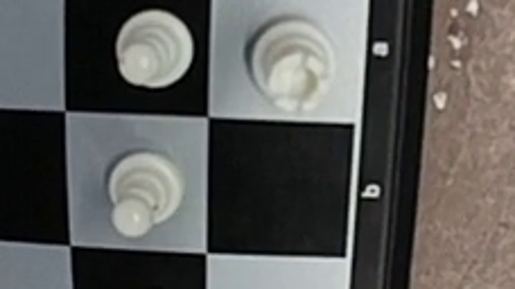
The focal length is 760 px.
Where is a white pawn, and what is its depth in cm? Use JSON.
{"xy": [156, 44], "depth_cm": 15.2}
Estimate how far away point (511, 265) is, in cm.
18.9
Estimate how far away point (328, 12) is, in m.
0.158
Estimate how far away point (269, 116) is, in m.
0.162
